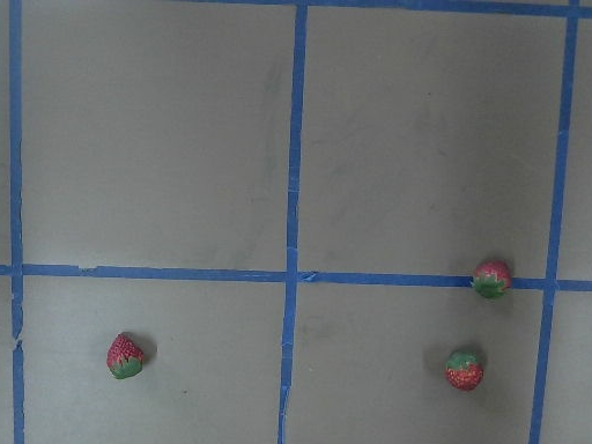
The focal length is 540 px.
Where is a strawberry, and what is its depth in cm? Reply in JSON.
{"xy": [124, 355], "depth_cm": 45.6}
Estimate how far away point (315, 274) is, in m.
0.480
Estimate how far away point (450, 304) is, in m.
0.487
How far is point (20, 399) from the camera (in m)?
0.486
